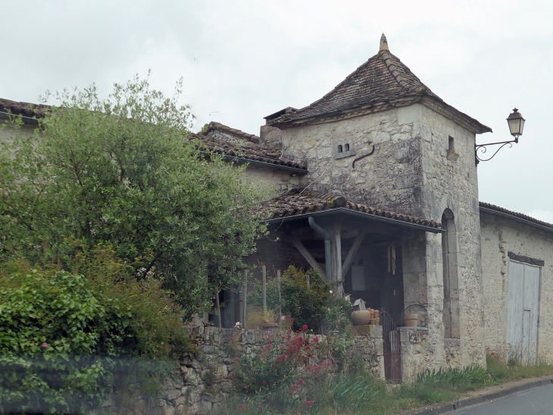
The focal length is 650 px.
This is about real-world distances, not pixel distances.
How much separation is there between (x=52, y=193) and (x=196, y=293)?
6.74 feet

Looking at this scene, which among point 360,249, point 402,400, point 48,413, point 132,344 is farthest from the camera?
point 360,249

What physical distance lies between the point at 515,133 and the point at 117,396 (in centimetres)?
1090

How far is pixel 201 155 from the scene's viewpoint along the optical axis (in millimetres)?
8867

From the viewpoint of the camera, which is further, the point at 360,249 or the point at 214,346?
the point at 360,249

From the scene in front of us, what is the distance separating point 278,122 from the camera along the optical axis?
47.1ft

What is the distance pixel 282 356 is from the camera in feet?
26.7

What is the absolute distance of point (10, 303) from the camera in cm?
555

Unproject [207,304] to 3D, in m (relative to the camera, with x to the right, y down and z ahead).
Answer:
(-0.85, 1.20, 8.02)

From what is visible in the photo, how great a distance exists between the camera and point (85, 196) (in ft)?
24.6

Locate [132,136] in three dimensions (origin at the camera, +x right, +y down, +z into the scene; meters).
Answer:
(-1.70, -0.83, 7.65)

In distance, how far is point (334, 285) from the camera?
33.5 feet

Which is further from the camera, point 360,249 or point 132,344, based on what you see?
point 360,249

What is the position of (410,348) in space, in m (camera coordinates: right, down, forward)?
(2.31, 2.44, 11.17)

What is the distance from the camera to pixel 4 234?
7.35m

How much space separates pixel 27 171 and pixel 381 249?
814cm

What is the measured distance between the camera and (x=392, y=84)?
1347cm

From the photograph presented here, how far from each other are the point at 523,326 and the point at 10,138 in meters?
13.2

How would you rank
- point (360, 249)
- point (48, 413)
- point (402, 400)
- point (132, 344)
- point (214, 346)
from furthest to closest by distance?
point (360, 249) → point (402, 400) → point (214, 346) → point (132, 344) → point (48, 413)

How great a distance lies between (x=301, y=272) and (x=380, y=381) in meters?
2.05

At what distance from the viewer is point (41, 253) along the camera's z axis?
7168 mm

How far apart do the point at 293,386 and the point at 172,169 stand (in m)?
3.09

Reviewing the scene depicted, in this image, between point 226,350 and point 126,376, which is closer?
point 126,376
